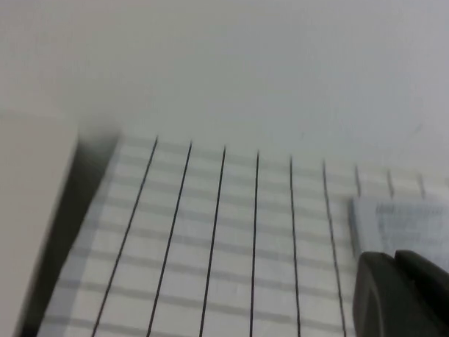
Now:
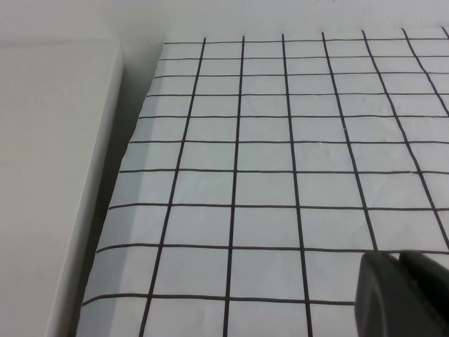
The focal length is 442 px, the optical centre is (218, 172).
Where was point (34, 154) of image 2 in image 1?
out of view
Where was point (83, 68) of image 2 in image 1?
[40, 154]
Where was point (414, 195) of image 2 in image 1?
out of view
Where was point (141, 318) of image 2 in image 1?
out of view
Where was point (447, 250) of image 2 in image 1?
out of view
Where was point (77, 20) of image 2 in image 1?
[41, 102]
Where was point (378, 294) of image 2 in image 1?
on the gripper
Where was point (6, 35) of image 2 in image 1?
out of view
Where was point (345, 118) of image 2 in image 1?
[256, 258]
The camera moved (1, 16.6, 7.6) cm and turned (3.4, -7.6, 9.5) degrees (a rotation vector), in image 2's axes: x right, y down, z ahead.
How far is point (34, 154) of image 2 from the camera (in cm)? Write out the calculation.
In image 1: out of view, so can't triangulate
Depth by eye: about 40.7 cm
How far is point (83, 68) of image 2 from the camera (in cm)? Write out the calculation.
In image 1: (40, 154)
Lens distortion: small
Corrected for the turn = (40, 154) rotated by (-3.4, 7.6, -9.5) degrees = (106, 204)
Parallax in y = 204 - 68 = 136 px
Pixels from centre = 204 - 172 = 32 px
Depth = (focal length * move down - pixels from centre * move ahead) / parallax = (442 * 16.6 - 32 * 7.6) / 136 = (7337.2 - 243.2) / 136 = 7094 / 136 = 52.2 cm
